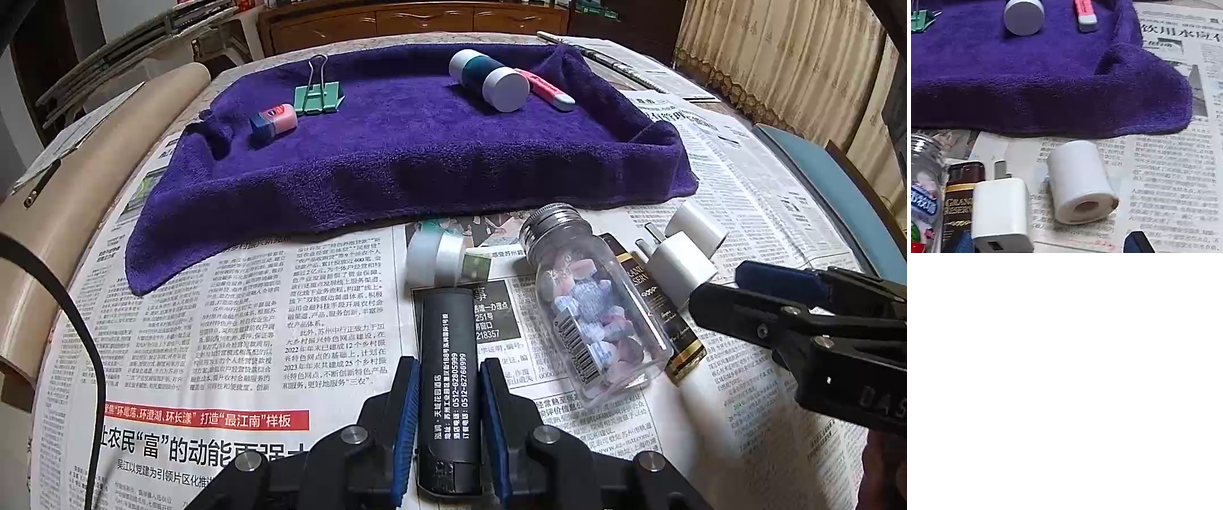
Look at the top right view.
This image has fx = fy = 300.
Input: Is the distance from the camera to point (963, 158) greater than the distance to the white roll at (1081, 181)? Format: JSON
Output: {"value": true}
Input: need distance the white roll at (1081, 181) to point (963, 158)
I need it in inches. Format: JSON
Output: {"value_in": 3.4}
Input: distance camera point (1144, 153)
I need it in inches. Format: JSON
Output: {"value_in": 6.6}
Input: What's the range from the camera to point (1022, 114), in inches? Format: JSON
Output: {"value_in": 6.8}
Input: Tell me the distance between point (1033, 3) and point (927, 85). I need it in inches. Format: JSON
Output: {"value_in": 4.7}
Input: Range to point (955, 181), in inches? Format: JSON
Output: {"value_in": 6.1}
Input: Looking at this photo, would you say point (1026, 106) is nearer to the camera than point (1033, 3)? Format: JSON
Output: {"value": true}
